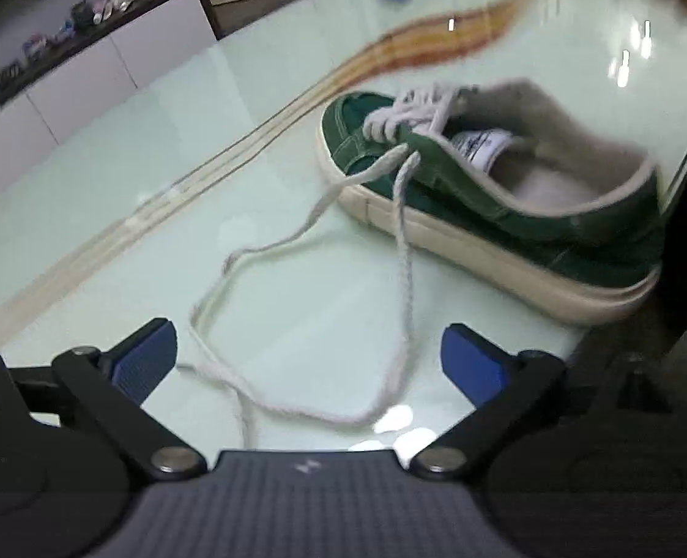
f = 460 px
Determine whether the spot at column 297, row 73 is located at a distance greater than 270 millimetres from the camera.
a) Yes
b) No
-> a
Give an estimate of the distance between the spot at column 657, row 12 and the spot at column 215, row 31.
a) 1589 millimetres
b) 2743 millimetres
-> a
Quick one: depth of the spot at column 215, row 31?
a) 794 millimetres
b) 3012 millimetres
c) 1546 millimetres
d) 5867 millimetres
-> c
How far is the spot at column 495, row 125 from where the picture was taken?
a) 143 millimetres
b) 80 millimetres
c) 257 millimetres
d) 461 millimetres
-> c
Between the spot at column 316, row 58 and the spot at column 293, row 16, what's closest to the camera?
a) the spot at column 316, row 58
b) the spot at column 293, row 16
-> a
